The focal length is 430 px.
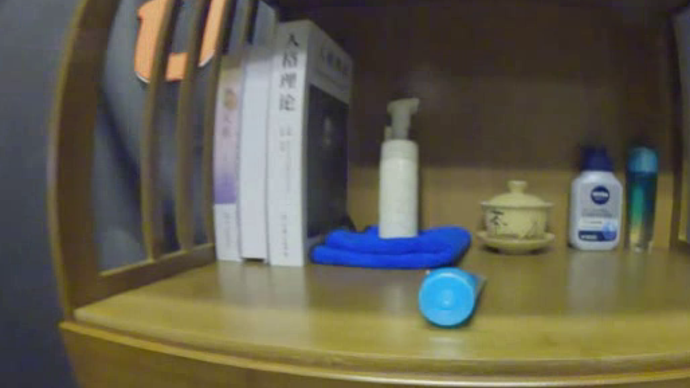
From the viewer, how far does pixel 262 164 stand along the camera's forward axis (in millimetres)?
429

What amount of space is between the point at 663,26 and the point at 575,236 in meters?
0.37

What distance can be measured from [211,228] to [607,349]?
1.296ft

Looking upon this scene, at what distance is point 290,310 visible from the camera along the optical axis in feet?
0.88

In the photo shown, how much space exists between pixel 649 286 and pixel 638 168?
0.776 feet

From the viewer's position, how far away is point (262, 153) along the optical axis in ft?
1.41

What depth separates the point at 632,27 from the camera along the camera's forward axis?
445mm

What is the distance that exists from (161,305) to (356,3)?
487 mm

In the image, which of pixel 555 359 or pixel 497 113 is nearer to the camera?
pixel 555 359

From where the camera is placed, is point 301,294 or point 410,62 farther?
point 410,62

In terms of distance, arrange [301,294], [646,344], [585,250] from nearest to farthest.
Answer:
[646,344] → [301,294] → [585,250]

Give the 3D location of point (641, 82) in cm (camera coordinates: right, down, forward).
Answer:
(36.6, -18.1, 44.7)

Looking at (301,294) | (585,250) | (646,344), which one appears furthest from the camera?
(585,250)

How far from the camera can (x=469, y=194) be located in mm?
522

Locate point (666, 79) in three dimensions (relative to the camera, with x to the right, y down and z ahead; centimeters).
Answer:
(40.3, -19.0, 43.4)

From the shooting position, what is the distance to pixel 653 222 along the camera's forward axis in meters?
0.43

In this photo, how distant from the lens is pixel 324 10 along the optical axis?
0.56 metres

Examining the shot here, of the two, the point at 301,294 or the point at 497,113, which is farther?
the point at 497,113

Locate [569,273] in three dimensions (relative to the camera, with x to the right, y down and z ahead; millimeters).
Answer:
(191, 77, 330)

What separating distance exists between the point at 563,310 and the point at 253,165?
0.32m

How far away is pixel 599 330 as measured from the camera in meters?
0.19

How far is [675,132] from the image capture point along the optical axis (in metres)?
0.42

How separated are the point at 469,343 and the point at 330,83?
0.38m
